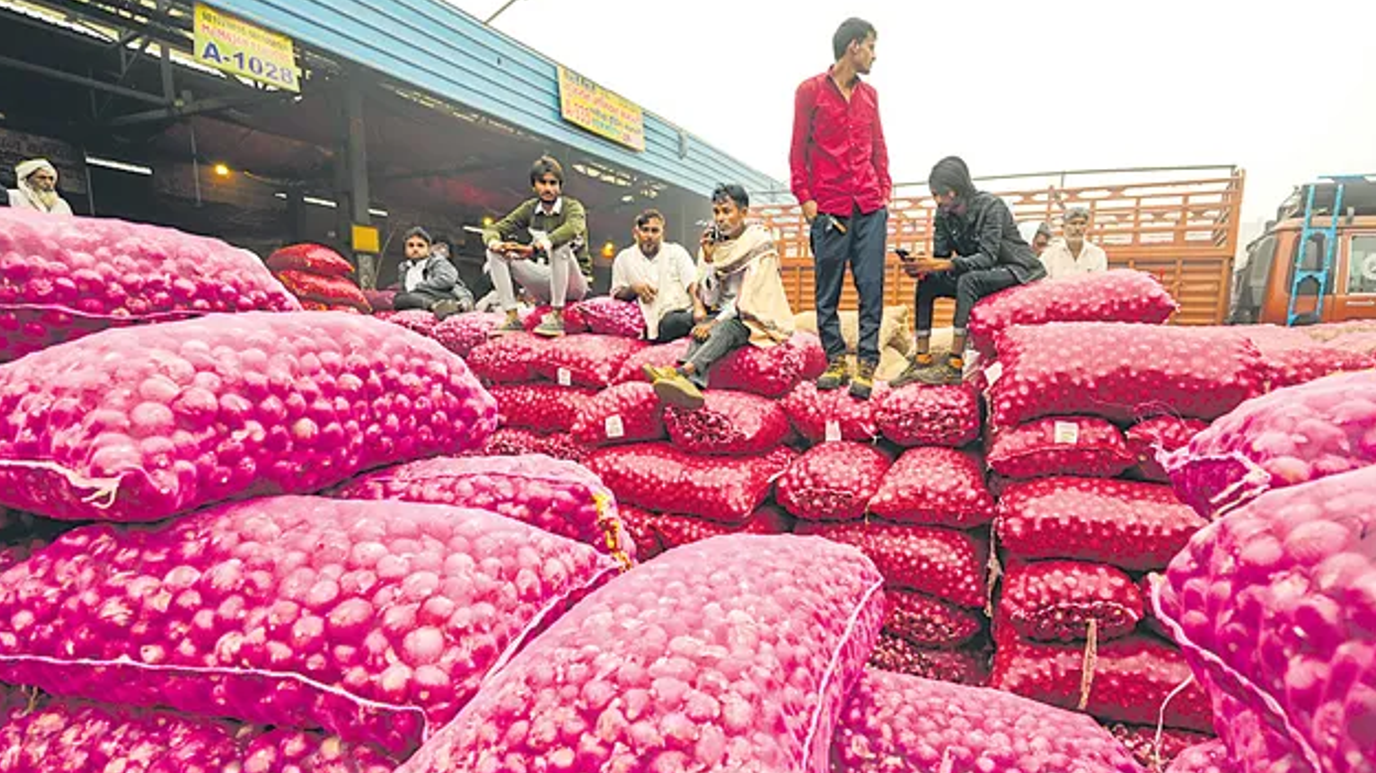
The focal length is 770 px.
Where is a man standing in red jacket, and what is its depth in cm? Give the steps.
Position in the image: (844, 197)
Edge pixels: (839, 29), (853, 395)
Span in pixels = √((853 − 839)² + (395 − 29)²) = 366 px
Actual span ≈ 166.4 cm
Depth = focal length × actual span / span in pixels = 770 × 166.4 / 366 = 350.1 cm
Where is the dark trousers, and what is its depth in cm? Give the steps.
Position in the image: (864, 274)
Edge pixels: (842, 355), (855, 212)
Span in pixels = √((855 − 842)² + (355 − 212)²) = 144 px
Actual span ≈ 67.1 cm
Depth = focal length × actual span / span in pixels = 770 × 67.1 / 144 = 358.8 cm
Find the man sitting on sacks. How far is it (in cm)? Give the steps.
Position in the image: (729, 300)
Edge pixels: (692, 408), (749, 197)
Span in pixels = √((749 − 692)² + (408 − 197)²) = 219 px
Actual span ≈ 102.3 cm
Depth = focal length × actual span / span in pixels = 770 × 102.3 / 219 = 359.7 cm
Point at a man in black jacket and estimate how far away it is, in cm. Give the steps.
Position in the image: (963, 265)
Edge pixels: (934, 384), (969, 170)
Span in pixels = √((969 − 934)² + (384 − 170)²) = 217 px
Actual span ≈ 94.1 cm
Depth = focal length × actual span / span in pixels = 770 × 94.1 / 217 = 333.9 cm
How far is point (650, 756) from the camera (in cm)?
112.5
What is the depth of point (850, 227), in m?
3.598
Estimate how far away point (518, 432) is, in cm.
388.4
